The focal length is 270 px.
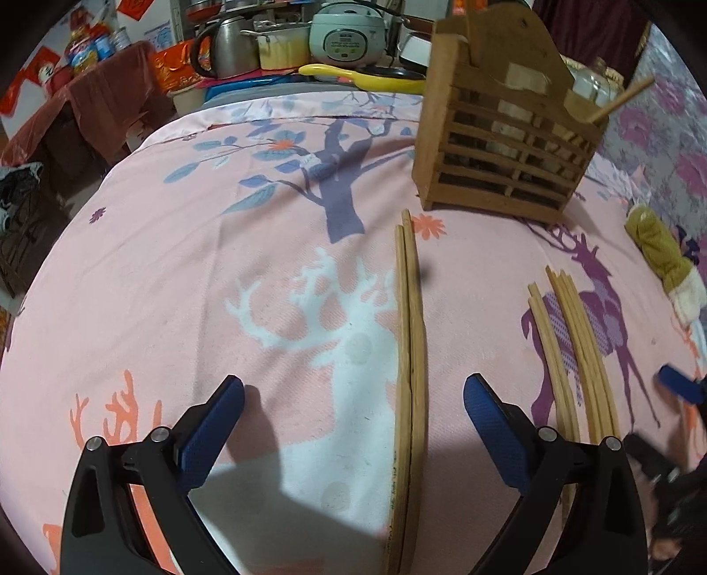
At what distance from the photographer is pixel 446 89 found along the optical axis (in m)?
0.128

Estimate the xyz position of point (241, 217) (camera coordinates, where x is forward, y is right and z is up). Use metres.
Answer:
(0.174, -0.080, 0.059)

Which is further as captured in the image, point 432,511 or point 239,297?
point 239,297

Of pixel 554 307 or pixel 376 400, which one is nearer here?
pixel 376 400

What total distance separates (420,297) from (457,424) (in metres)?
0.072

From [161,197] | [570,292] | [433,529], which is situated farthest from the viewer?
[161,197]

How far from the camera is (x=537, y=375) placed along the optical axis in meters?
0.128

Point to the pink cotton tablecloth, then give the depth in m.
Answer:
(176,274), 0.147 m

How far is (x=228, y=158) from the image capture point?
0.228 metres

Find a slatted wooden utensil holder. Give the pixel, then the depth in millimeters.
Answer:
(499,146), 154 millimeters

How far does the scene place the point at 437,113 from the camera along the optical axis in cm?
15.0

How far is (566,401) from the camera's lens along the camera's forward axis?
0.117 metres

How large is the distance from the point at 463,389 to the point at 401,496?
0.185ft

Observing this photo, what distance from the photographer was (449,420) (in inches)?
4.50

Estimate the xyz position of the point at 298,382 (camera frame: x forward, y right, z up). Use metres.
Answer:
(0.120, -0.026, -0.037)

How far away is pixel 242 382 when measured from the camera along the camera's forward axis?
0.109 meters

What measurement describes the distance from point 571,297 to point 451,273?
0.343 feet

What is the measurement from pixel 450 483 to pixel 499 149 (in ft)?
0.696

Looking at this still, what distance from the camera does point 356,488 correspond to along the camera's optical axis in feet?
0.313
